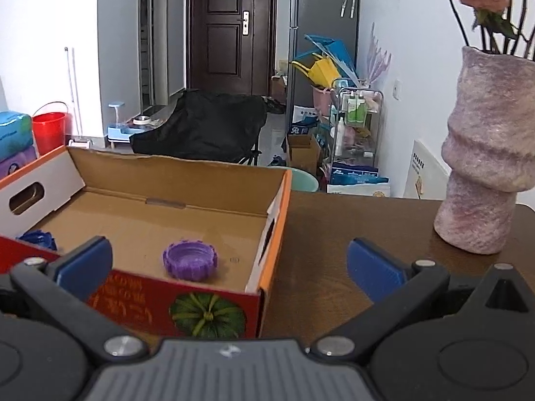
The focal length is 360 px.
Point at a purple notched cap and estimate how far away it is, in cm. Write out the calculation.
Pixel: (191, 261)
Endpoints: (163, 261), (217, 261)
Apparent size = 217 - 163 = 54 px
Real size ≈ 5.3 cm
Distance from the camera = focal length * real size / apparent size = 360 * 5.3 / 54 = 35.3 cm
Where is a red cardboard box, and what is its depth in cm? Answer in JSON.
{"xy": [142, 202], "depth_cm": 48.6}
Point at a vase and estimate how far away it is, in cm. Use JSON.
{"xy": [493, 147], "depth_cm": 31.3}
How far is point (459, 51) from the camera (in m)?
0.923
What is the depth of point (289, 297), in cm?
32.0
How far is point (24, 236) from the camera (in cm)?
35.4
